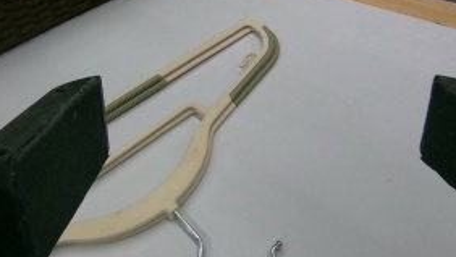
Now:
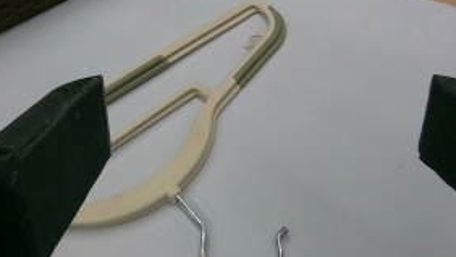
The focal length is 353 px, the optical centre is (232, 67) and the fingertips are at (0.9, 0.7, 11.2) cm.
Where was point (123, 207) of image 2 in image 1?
[123, 223]
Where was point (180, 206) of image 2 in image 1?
[178, 221]
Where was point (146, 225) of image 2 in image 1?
[144, 241]
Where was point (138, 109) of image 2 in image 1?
[136, 127]
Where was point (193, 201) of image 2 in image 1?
[190, 216]
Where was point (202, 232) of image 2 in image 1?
[199, 246]
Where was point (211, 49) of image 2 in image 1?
[207, 68]
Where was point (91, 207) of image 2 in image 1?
[91, 224]
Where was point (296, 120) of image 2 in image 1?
[291, 135]
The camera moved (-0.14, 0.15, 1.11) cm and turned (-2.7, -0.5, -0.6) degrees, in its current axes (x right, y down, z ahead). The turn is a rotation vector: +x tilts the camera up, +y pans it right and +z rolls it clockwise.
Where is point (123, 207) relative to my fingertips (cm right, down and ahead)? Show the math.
In image 1: (123, 223)
Lens distortion: small
With the camera's turn undone = (123, 223) rotated by (2.7, 0.5, 0.6) degrees = (127, 202)
Parallax in y = 202 - 207 = -5 px, too small to triangulate
Depth ~ 22.5 cm
Right of the camera = (x - centre x) * depth / focal length = (123 - 232) * 22.5 / 353 = -6.9 cm
Down from the camera = (y - centre y) * depth / focal length = (207 - 67) * 22.5 / 353 = 8.9 cm
From the fingertips = (right, down, depth) - fingertips = (-6.9, 8.9, 22.5) - (0.9, 0.7, 11.2) = (-7.8, 8.2, 11.3) cm
Between the fingers? no
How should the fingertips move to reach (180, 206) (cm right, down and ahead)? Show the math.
In image 1: (178, 221)
Lens distortion: small
With the camera's turn undone = (178, 221) rotated by (2.7, 0.5, 0.6) degrees = (181, 201)
Parallax in y = 201 - 206 = -5 px, too small to triangulate
Depth ~ 22.8 cm
Right of the camera = (x - centre x) * depth / focal length = (180 - 232) * 22.8 / 353 = -3.4 cm
Down from the camera = (y - centre y) * depth / focal length = (206 - 67) * 22.8 / 353 = 9.0 cm
From the fingertips = (right, down, depth) - fingertips = (-3.4, 9.0, 22.8) - (0.9, 0.7, 11.2) = (-4.3, 8.3, 11.6) cm
Between the fingers? no
